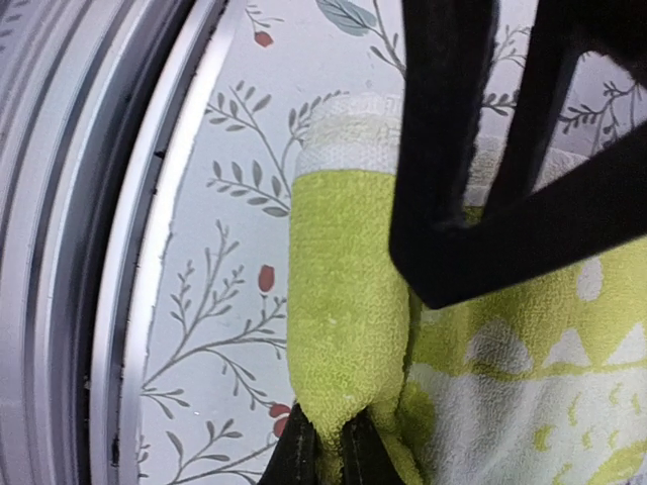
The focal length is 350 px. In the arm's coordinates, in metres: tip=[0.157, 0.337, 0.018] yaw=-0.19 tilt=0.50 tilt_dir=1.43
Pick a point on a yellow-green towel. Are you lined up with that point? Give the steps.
Yellow-green towel: at (344, 303)
Going straight down, the gripper lands at: (329, 416)
Error right in the image ≈ 0.004 m
Error up in the image ≈ 0.036 m
Image right, in the arm's axes = (cos(yaw), sin(yaw)) = (cos(-0.19), sin(-0.19)) = (0.982, -0.189)
Image up, in the arm's axes = (-sin(yaw), cos(yaw)) = (0.189, 0.982)
Move = error right × image right + error up × image up = 0.004 × (0.982, -0.189) + 0.036 × (0.189, 0.982) = (0.011, 0.035) m
New position = tip + move = (0.157, 0.337) + (0.011, 0.035) = (0.168, 0.372) m
Length of the move = √(0.011² + 0.035²) = 0.037 m
Lined up (within 0.02 m)? 0.037 ≥ 0.02, so no
